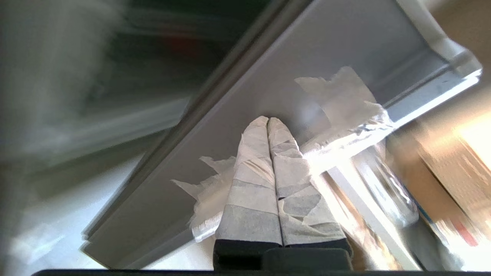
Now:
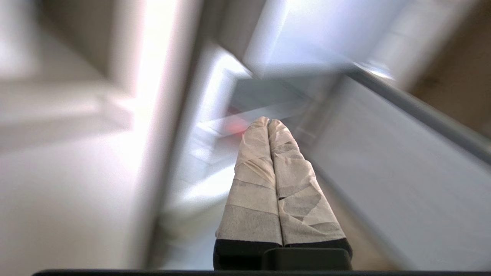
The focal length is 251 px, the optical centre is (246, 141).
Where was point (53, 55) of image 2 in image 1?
out of view
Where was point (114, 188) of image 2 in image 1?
out of view
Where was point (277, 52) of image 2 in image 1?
out of view
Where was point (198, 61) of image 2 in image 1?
out of view
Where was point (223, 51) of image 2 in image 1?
out of view
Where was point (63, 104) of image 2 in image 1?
out of view
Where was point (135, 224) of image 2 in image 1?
out of view
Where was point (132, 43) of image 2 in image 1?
out of view
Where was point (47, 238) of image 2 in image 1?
out of view
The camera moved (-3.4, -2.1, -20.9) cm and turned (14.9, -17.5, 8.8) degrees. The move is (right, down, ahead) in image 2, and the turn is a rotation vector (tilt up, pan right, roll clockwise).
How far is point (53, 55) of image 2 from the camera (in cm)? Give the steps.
Same point in image 1: out of view, so can't triangulate
Depth by eye ≈ 29.7 cm
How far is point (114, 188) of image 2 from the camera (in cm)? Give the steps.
Same point in image 1: out of view, so can't triangulate
Depth by eye ≈ 35.6 cm
